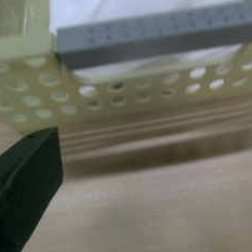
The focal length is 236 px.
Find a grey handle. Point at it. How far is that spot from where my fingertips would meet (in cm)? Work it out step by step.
Where the fingertips would meet: at (159, 137), depth: about 11.4 cm
Grey handle: at (164, 30), depth: about 8.2 cm
Forward = object depth - fingertip depth = 8.2 - 11.4 = -3.2 cm
Right of the fingertips: about -0.1 cm
Down from the fingertips: about -4.0 cm
Distance = sqrt(forward^2 + right^2 + down^2) = sqrt((-3.2)^2 + (-0.1)^2 + (-4.0)^2) = 5.1 cm
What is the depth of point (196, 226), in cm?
13.1
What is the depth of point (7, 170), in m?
0.063
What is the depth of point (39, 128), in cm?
15.7
